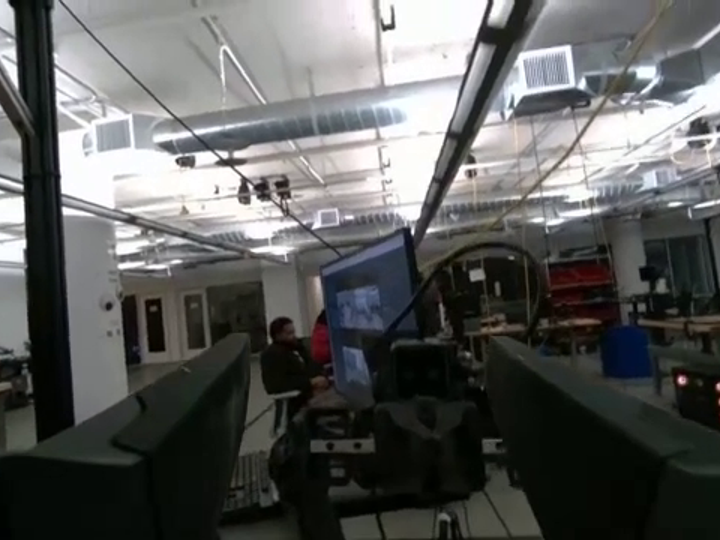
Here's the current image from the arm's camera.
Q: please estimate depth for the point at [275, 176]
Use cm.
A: I'd estimate 515.0 centimetres.
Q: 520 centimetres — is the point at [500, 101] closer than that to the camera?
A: Yes
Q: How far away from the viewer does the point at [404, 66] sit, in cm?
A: 358.1 centimetres.
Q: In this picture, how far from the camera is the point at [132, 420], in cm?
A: I'd say 6.4 centimetres.
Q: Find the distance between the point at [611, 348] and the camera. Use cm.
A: The camera is 564.4 centimetres from the point at [611, 348].
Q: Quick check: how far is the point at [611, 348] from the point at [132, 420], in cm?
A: My estimate is 631.2 centimetres.
